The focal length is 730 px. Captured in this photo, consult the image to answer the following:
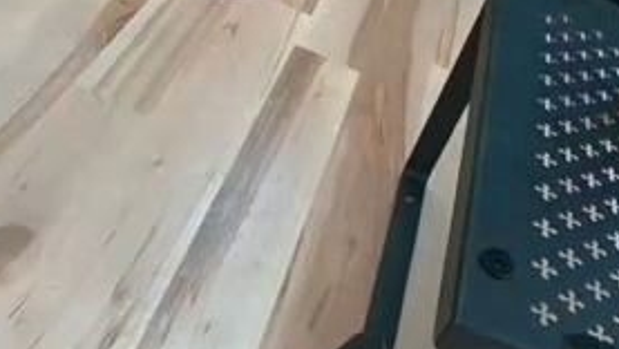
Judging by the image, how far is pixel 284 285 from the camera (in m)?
0.331

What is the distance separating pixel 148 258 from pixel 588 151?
0.619 ft

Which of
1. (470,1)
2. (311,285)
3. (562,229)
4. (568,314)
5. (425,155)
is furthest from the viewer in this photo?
(470,1)

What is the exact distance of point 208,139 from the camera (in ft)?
1.261

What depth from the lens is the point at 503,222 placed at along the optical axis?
191mm

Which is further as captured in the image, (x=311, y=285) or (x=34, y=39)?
(x=34, y=39)

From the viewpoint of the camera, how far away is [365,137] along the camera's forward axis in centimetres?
42.4

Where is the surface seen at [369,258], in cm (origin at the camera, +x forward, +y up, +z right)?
(35.7, -4.2, 3.1)

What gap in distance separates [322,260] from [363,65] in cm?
17.2

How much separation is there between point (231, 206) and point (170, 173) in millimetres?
33

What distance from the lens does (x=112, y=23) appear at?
1.406 feet

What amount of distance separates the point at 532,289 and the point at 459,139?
0.913 ft

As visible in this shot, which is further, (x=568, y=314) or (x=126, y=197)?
(x=126, y=197)

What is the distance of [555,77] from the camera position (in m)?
0.257

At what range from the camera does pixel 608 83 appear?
0.268 metres

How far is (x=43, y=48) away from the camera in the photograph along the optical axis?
398 millimetres

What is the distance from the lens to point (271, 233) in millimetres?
350

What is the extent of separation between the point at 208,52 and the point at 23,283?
7.39 inches

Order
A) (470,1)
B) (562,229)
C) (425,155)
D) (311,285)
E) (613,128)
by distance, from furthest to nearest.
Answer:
(470,1)
(425,155)
(311,285)
(613,128)
(562,229)

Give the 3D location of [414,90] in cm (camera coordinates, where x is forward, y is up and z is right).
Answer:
(47.4, 5.4, 7.0)

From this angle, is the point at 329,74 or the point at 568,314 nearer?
the point at 568,314

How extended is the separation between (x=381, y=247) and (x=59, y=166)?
15.3cm

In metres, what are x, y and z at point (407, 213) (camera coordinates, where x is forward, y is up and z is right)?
(0.382, -0.021, 0.053)
